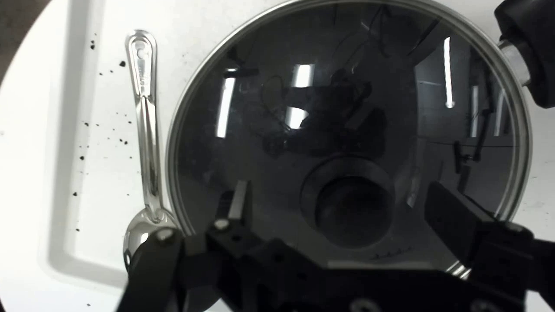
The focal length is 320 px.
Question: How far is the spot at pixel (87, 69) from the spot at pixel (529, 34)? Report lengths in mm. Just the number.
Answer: 379

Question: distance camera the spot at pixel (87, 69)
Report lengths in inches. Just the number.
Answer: 13.2

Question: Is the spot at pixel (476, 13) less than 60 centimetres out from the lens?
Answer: yes

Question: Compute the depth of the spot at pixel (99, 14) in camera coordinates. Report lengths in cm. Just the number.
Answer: 31.6

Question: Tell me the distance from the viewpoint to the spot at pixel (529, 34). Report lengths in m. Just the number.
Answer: 0.186

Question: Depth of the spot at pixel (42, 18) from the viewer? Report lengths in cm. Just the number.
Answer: 31.7

